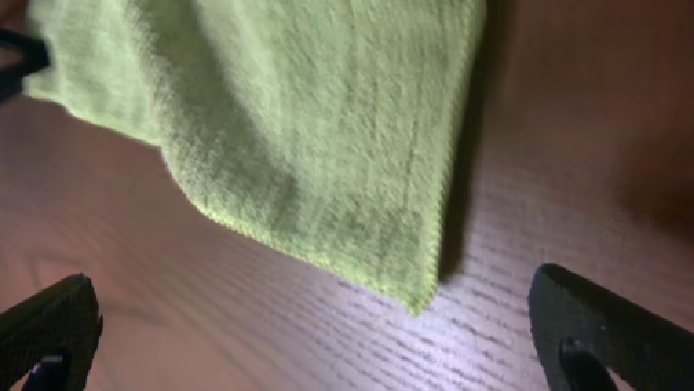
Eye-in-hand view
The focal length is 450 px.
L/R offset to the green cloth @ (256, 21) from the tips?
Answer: It comes to 18 mm to the left.
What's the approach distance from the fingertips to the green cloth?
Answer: 99 mm along the approach axis.
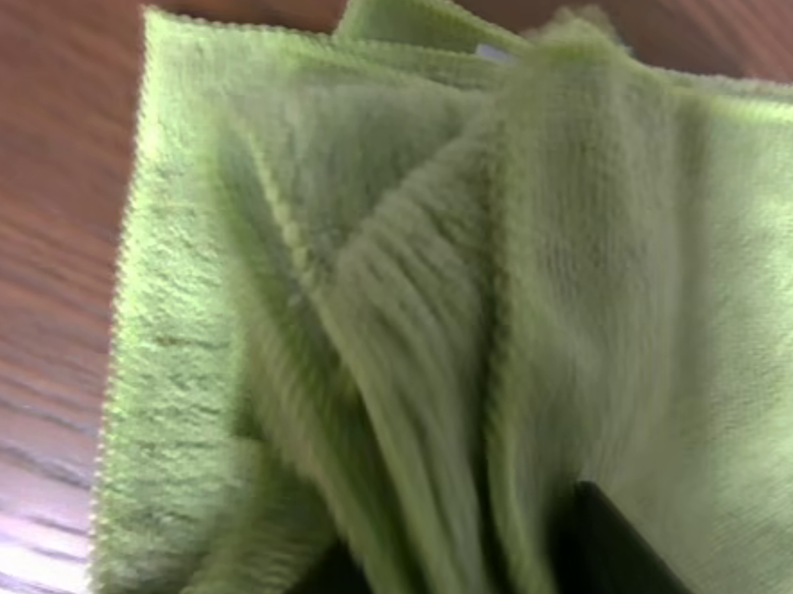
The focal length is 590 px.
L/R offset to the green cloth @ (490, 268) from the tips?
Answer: It comes to 2 mm to the right.
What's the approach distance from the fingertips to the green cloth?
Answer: 53 mm along the approach axis.
